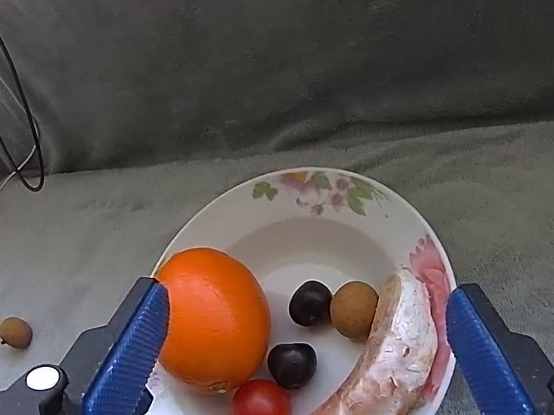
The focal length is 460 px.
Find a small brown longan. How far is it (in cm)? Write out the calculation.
Pixel: (354, 309)
Endpoints: (344, 335), (361, 282)
Span in pixels = sqrt((361 - 344)^2 + (335 - 282)^2) = 56 px
Actual span: about 2.8 cm
Depth = focal length * actual span / span in pixels = 460 * 2.8 / 56 = 23.0 cm
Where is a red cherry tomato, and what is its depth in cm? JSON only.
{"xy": [261, 410], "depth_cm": 19.3}
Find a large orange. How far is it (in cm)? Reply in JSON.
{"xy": [216, 320], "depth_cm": 19.7}
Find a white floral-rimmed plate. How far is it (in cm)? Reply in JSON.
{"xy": [302, 187], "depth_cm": 25.8}
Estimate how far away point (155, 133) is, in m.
0.369
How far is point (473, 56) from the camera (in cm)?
24.4
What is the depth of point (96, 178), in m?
0.388
